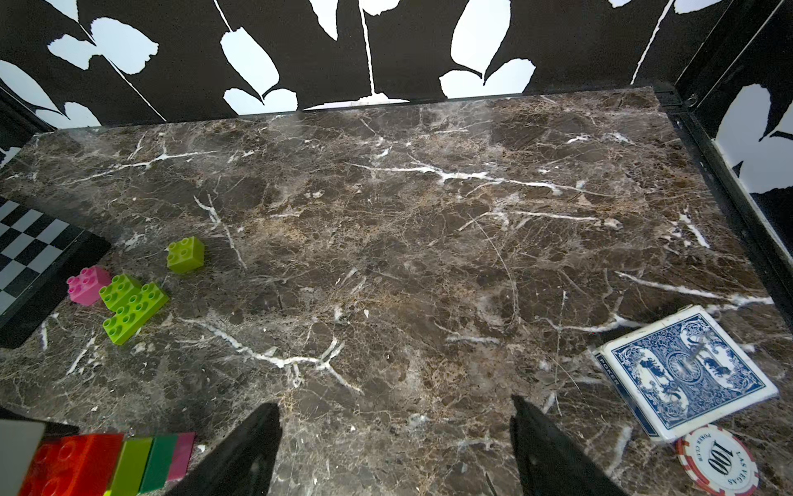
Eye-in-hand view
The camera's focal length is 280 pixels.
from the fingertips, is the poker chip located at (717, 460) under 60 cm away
yep

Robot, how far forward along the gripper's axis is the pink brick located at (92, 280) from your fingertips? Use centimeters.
about 22.0 cm

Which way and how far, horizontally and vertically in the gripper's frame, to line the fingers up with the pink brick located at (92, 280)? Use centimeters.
left 36.5 cm and down 8.5 cm

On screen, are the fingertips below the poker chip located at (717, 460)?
nope

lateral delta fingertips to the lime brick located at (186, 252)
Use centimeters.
left 25.3 cm

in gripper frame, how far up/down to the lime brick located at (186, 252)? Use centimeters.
down 5.9 cm

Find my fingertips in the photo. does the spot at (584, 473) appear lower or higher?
lower

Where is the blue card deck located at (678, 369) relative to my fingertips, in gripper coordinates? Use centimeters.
right 21.8 cm, down 8.0 cm and forward 9.3 cm

